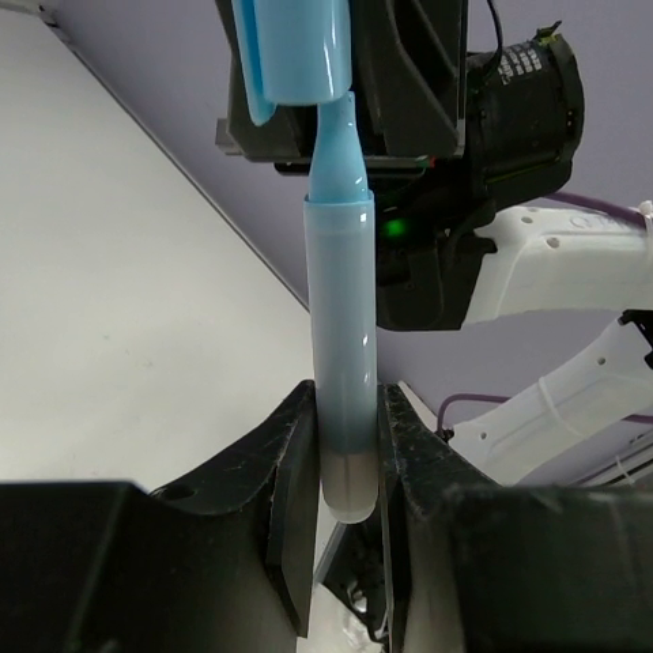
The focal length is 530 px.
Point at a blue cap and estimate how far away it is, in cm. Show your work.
Position in the image: (293, 41)
Opposite edges: (242, 63), (350, 49)
Span in the image = √((350 − 242)² + (63 − 49)²) = 109 px
Actual span ≈ 1.9 cm
Distance from the camera = focal length × actual span ÷ span in the image = 530 × 1.9 ÷ 109 = 9.2 cm
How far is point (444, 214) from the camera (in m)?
0.273
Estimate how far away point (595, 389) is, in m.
0.420
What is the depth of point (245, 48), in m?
0.089
